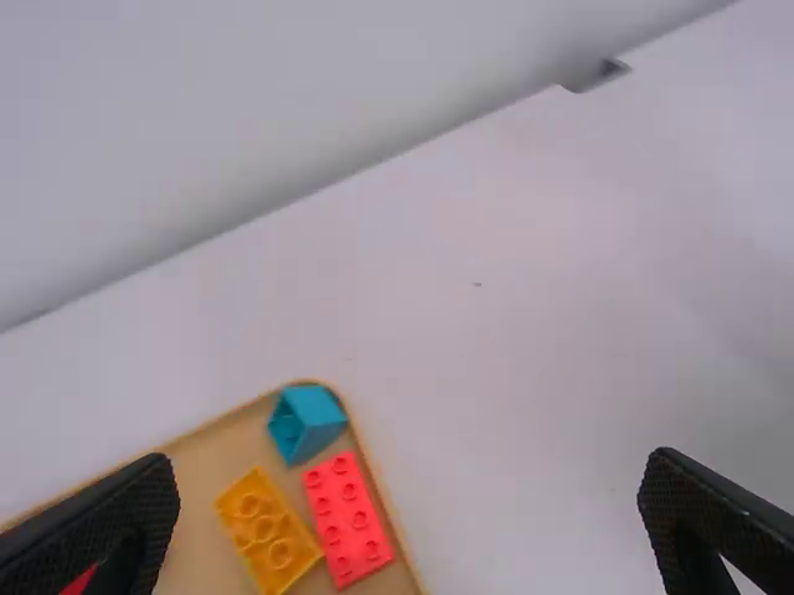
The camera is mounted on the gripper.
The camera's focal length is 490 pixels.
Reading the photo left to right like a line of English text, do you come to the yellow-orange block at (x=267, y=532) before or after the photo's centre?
before

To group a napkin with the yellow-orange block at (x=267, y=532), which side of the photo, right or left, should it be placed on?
left

